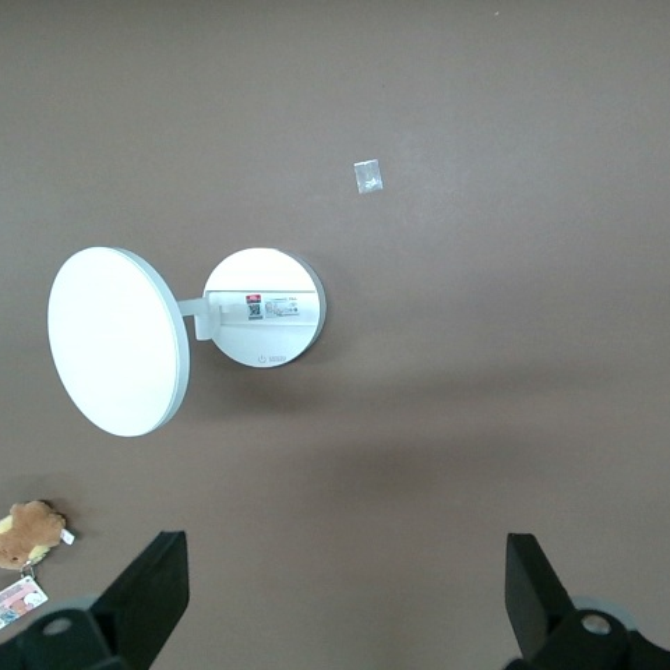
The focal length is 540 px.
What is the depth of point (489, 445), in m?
0.568
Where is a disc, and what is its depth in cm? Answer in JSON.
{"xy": [116, 344], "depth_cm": 32.8}
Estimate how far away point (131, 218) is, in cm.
56.0
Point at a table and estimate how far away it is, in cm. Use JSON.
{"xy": [349, 599], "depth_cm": 60.3}
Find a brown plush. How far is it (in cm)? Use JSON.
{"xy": [24, 536], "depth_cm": 58.9}
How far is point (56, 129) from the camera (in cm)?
55.3
